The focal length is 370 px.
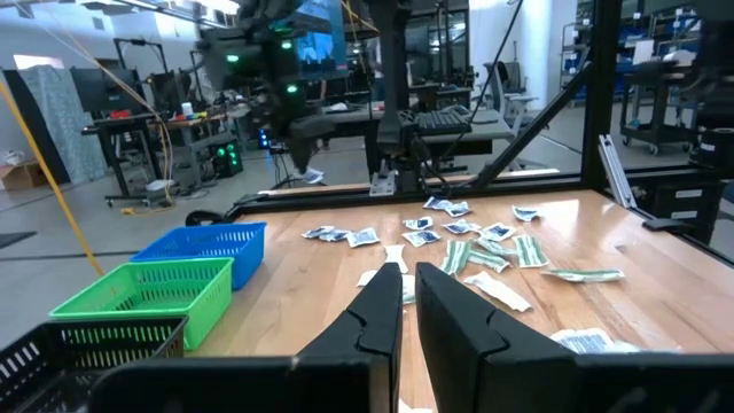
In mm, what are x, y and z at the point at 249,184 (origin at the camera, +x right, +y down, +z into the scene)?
(-1213, -264, 3726)

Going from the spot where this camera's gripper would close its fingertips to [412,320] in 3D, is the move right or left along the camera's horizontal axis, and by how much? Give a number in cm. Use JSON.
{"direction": "right", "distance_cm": 3.5}

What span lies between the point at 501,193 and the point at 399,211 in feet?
0.702

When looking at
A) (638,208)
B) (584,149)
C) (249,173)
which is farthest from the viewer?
(249,173)

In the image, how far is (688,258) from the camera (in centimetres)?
45.1

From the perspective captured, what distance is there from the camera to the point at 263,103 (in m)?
0.510

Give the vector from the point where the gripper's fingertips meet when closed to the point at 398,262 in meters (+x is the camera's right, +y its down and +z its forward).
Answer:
(0.029, 0.053, 0.408)

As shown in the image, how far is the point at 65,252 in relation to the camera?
259.3 centimetres

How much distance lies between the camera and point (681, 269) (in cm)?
43.0

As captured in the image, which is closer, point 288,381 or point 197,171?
point 288,381

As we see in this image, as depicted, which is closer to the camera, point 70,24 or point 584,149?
point 584,149

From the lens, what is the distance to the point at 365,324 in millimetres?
68

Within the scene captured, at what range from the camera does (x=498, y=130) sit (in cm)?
110.5

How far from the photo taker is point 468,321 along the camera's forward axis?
0.224ft

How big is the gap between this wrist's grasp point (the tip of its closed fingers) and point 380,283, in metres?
0.023

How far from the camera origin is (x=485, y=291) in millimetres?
425

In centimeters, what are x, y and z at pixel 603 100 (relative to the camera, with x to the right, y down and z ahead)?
(42.0, -19.8, 66.1)

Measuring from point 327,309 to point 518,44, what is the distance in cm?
418.4

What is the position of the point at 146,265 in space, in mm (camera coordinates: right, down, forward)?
(-284, 70, 467)

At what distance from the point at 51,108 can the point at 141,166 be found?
0.929 m

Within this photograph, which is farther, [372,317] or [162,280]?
[162,280]

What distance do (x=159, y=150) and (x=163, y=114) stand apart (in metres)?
0.387

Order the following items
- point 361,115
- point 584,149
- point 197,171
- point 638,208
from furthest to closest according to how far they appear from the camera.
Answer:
point 197,171, point 361,115, point 584,149, point 638,208

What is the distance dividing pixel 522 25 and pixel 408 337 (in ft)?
13.928

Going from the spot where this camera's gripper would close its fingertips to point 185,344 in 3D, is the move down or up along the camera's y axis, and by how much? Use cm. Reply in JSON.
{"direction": "down", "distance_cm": 11.1}

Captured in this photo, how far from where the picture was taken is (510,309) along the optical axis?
392 mm

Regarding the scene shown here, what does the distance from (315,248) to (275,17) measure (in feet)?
1.096
